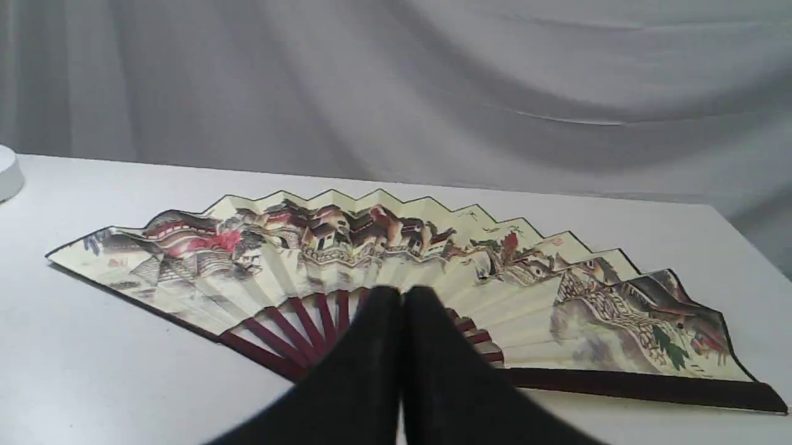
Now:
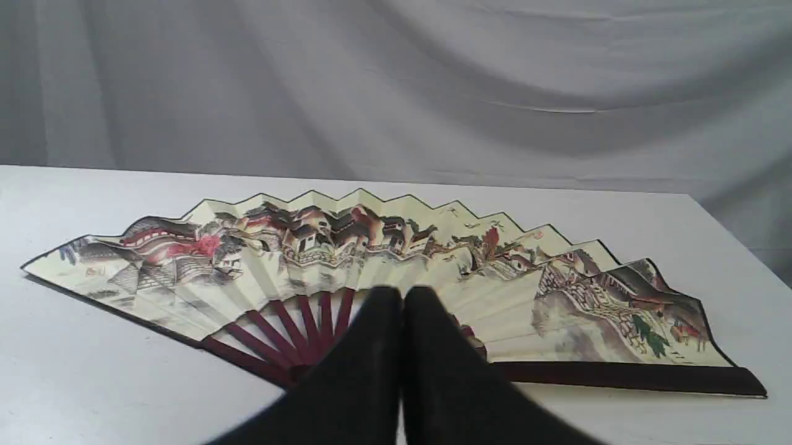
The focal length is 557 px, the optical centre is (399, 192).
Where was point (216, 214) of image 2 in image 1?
[237, 209]
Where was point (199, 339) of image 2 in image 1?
[218, 333]
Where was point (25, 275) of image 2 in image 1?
[49, 264]
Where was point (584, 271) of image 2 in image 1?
[604, 279]
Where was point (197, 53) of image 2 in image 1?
[221, 51]
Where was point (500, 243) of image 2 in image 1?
[519, 249]
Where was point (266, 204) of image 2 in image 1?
[286, 201]
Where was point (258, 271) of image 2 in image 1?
[277, 268]
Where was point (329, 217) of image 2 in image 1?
[348, 217]
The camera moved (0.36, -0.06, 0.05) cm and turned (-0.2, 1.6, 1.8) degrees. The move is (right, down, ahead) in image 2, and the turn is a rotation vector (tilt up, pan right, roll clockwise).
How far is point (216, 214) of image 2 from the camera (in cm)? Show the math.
In image 1: (237, 209)
Lens distortion: small
With the camera's turn undone = (237, 209) rotated by (0.2, -1.6, -1.8) degrees = (221, 213)
Parallax in x = 221 - 216 = 5 px, too small to triangulate
Estimated depth ≈ 59.1 cm
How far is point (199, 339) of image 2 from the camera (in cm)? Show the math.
In image 1: (218, 333)
Lens distortion: small
With the camera's turn undone = (218, 333) rotated by (0.2, -1.6, -1.8) degrees = (205, 338)
Parallax in x = 205 - 199 = 6 px, too small to triangulate
Estimated depth ≈ 41.9 cm
